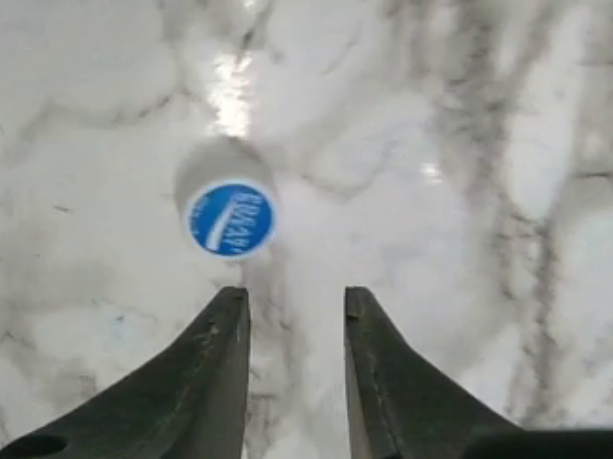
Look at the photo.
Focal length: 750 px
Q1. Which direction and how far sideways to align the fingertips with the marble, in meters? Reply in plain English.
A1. Measured left/right from the fingertips, the marble sits 0.078 metres right.

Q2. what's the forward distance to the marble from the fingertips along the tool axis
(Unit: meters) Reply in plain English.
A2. Only counting the approach direction, the marble is forward of the fingertip plane by 0.106 metres.

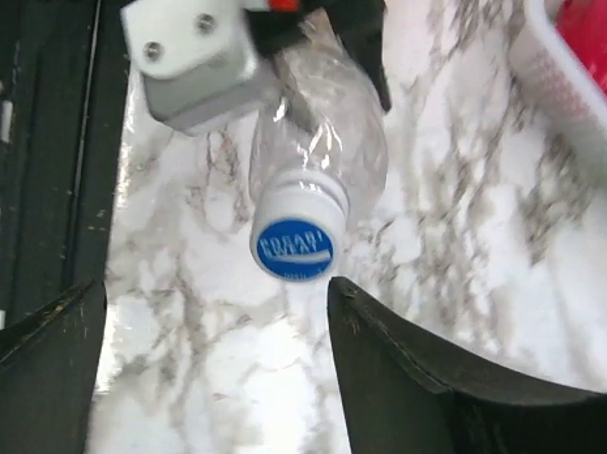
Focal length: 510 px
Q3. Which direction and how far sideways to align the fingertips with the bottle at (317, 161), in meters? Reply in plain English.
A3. Measured left/right from the fingertips, the bottle at (317, 161) sits 0.035 metres right.

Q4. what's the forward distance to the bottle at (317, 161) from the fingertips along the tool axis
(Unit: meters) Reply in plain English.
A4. Only counting the approach direction, the bottle at (317, 161) is forward of the fingertip plane by 0.051 metres.

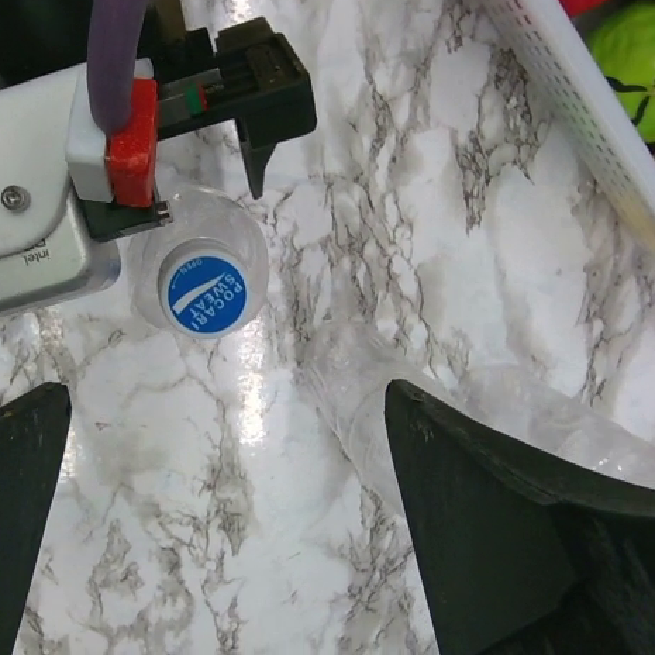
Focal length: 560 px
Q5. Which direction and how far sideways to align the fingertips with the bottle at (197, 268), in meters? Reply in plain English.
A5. Measured left/right from the fingertips, the bottle at (197, 268) sits 0.009 metres left.

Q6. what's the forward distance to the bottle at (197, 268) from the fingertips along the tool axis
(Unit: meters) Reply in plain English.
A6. Only counting the approach direction, the bottle at (197, 268) is forward of the fingertip plane by 0.041 metres.

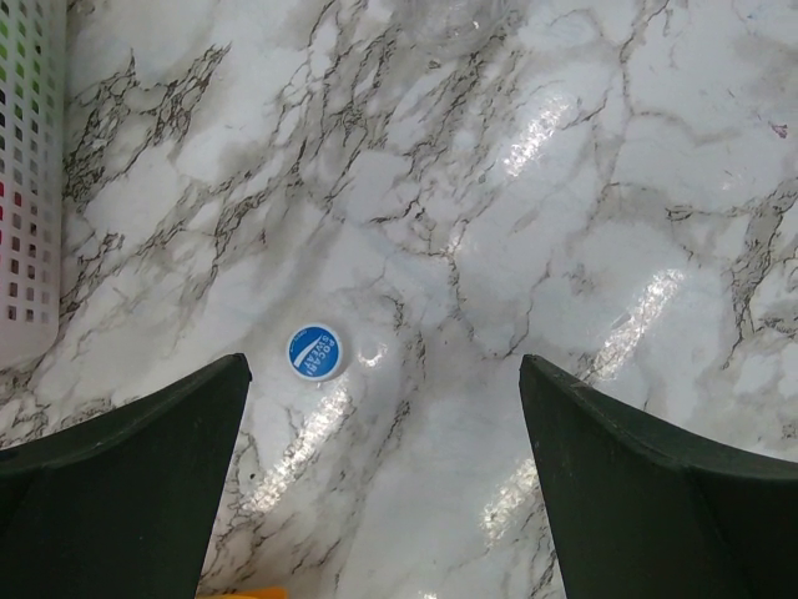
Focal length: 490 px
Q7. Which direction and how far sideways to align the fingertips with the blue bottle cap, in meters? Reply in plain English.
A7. Measured left/right from the fingertips, the blue bottle cap sits 0.036 metres left.

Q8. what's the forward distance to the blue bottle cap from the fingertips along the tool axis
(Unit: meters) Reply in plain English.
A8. Only counting the approach direction, the blue bottle cap is forward of the fingertip plane by 0.055 metres.

